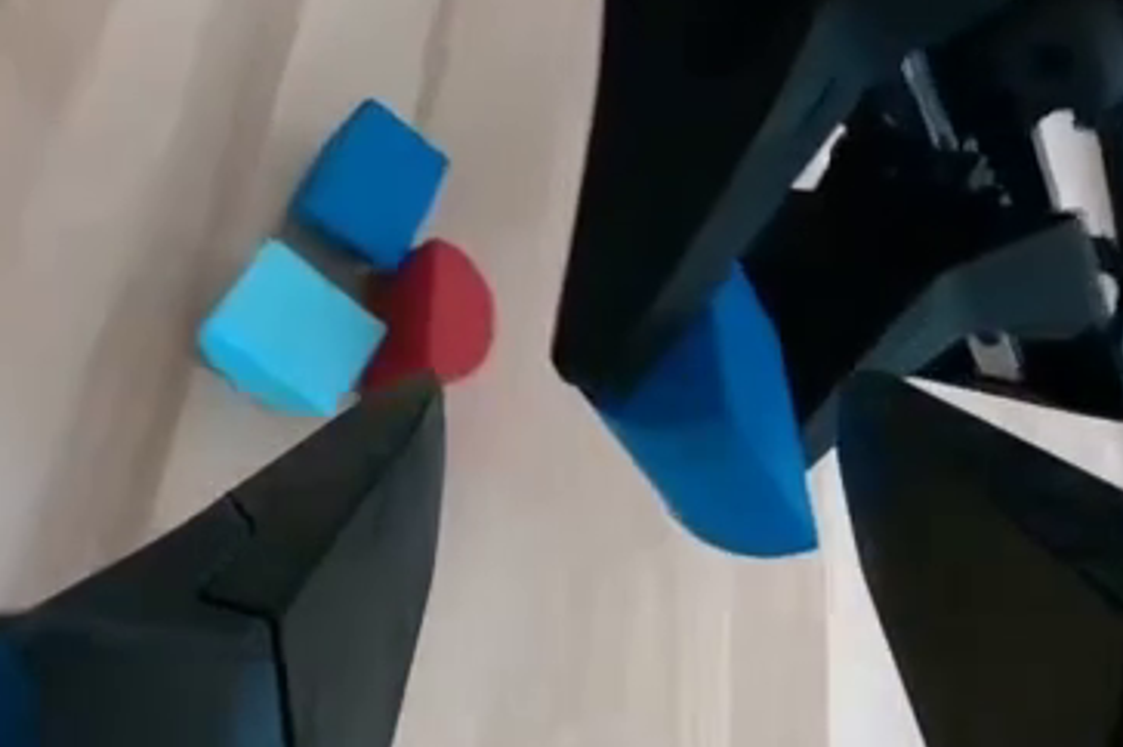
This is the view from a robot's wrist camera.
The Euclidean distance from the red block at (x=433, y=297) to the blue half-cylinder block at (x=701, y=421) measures 13.9 centimetres.
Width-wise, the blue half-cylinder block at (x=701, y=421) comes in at 2.2 centimetres.
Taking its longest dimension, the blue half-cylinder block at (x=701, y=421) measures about 3.3 centimetres.
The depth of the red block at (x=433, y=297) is 25.4 centimetres.
